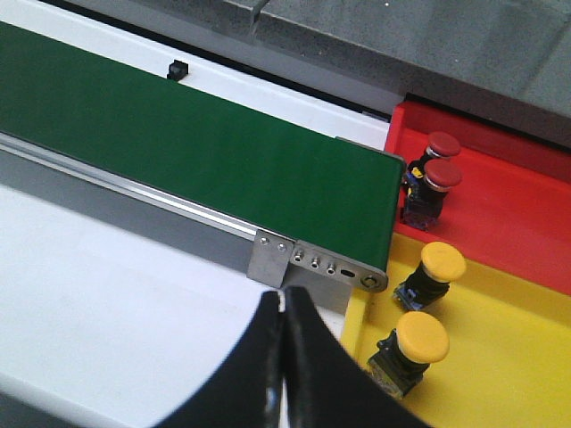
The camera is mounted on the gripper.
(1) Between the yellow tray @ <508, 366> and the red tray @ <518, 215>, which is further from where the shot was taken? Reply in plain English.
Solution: Looks like the red tray.
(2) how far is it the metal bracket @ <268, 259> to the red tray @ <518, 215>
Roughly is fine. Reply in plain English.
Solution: Around 34 cm, point to point.
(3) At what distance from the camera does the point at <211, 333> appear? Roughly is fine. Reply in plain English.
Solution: Estimated at 36 cm.
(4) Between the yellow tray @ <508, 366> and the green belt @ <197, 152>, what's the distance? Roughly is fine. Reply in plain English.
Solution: About 34 cm apart.
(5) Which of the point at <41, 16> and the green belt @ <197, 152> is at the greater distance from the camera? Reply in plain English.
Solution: The point at <41, 16> is deeper.
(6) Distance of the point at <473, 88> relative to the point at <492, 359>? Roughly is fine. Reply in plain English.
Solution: 33 cm
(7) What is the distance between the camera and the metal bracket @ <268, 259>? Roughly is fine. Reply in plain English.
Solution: 38 cm from the camera.
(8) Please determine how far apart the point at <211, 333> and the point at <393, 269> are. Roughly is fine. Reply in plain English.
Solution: My estimate is 19 cm.
